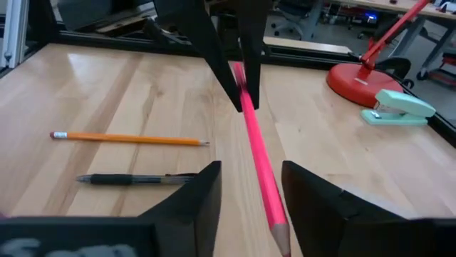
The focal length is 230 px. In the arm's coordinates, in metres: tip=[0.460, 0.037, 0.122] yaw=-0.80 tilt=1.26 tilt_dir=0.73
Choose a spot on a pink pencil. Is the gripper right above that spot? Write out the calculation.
Pink pencil: pixel (278, 221)
Spot straight below the gripper: (251, 169)
Offset right in the picture: about 0.005 m
Offset up in the picture: about -0.032 m
Picture right, in the arm's axes = (cos(yaw), sin(yaw)) = (cos(-0.80), sin(-0.80)) = (0.697, -0.717)
Picture up, in the arm's axes = (-sin(yaw), cos(yaw)) = (0.717, 0.697)
Move = offset right * picture right + offset up * picture up = 0.005 * (0.697, -0.717) + (-0.032) * (0.717, 0.697) = (-0.019, -0.026) m
Goal = tip + move = (0.460, 0.037) + (-0.019, -0.026) = (0.441, 0.011) m
Length of the move = sqrt((-0.019)^2 + (-0.026)^2) = 0.032 m
Lined up (within 0.02 m)? 0.032 >= 0.02, so no
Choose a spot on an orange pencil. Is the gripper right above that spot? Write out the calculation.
Orange pencil: pixel (94, 136)
Spot straight below the gripper: (251, 169)
Offset right in the picture: about -0.163 m
Offset up in the picture: about 0.141 m
Picture right, in the arm's axes = (cos(yaw), sin(yaw)) = (cos(-0.80), sin(-0.80)) = (0.697, -0.717)
Picture up, in the arm's axes = (-sin(yaw), cos(yaw)) = (0.717, 0.697)
Move = offset right * picture right + offset up * picture up = -0.163 * (0.697, -0.717) + 0.141 * (0.717, 0.697) = (-0.013, 0.215) m
Goal = tip + move = (0.460, 0.037) + (-0.013, 0.215) = (0.447, 0.252) m
Length of the move = sqrt((-0.013)^2 + 0.215^2) = 0.215 m
Lined up (within 0.02 m)? 0.215 >= 0.02, so no
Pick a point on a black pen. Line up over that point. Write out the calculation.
Black pen: pixel (115, 179)
Spot straight below the gripper: (251, 169)
Offset right in the picture: about -0.115 m
Offset up in the picture: about 0.080 m, after correcting for the viewing angle (in raw pixels, the point is below the landing spot)
Picture right, in the arm's axes = (cos(yaw), sin(yaw)) = (cos(-0.80), sin(-0.80)) = (0.697, -0.717)
Picture up, in the arm's axes = (-sin(yaw), cos(yaw)) = (0.717, 0.697)
Move = offset right * picture right + offset up * picture up = -0.115 * (0.697, -0.717) + 0.080 * (0.717, 0.697) = (-0.023, 0.138) m
Goal = tip + move = (0.460, 0.037) + (-0.023, 0.138) = (0.437, 0.175) m
Length of the move = sqrt((-0.023)^2 + 0.138^2) = 0.140 m
Already lined up (within 0.02 m)? 0.140 >= 0.02, so no
